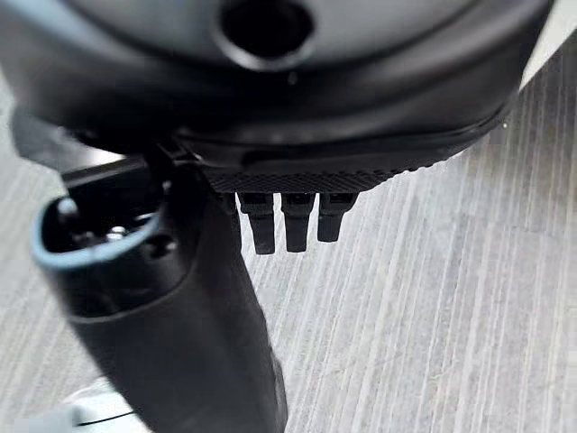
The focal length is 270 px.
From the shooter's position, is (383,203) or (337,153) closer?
(337,153)

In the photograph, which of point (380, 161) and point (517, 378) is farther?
point (517, 378)

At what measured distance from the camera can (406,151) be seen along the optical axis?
0.218ft

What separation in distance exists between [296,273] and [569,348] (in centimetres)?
52.4

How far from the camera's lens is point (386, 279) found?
1.659ft

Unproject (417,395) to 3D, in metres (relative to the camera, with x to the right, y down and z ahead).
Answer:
(0.220, 0.284, 0.461)

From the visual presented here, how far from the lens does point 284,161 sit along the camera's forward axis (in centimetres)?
6.6

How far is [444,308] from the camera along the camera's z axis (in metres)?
0.496

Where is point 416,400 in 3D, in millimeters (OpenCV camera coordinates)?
(216, 292, 459)

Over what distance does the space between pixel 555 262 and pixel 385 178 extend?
0.672 m

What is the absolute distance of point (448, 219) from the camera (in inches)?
21.05

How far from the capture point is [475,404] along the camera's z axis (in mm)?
461

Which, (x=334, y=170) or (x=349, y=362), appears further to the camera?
(x=349, y=362)

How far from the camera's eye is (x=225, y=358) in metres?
0.066

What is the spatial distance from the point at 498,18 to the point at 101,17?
6.3 centimetres

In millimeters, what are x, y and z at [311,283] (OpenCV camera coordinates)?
(43, 104, 501)

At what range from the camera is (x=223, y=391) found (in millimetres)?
69

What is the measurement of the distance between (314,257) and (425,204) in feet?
0.809

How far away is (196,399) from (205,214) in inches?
1.76

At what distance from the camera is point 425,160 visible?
0.073 meters

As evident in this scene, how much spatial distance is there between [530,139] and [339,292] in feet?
1.786
